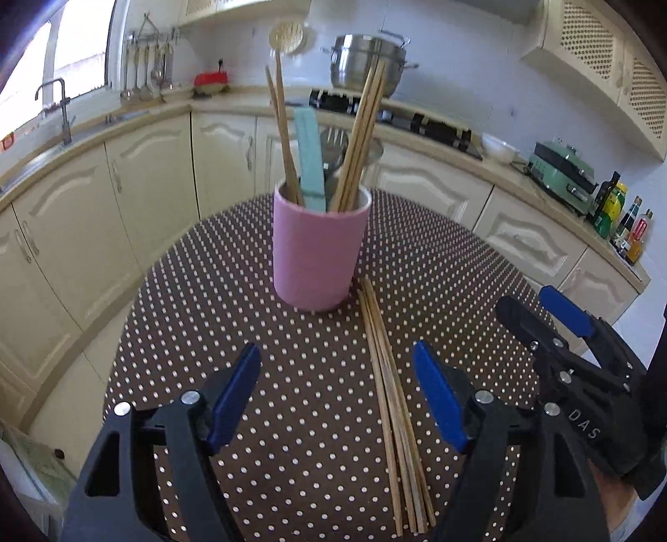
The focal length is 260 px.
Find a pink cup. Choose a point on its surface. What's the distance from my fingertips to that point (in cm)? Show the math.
Where the fingertips would meet: pixel (335, 345), depth ~ 13.1 cm
Pink cup: pixel (316, 247), depth ~ 19.7 cm
Ahead = object depth - fingertip depth = 19.7 - 13.1 = 6.6 cm
Right of the fingertips ~ -1.5 cm
Down from the fingertips ~ -5.9 cm
Straight-line distance = sqrt(ahead**2 + right**2 + down**2) = sqrt(6.6**2 + (-1.5)**2 + (-5.9)**2) = 9.0 cm
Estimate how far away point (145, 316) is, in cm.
20.3
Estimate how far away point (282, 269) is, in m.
0.23
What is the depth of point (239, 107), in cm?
72.7
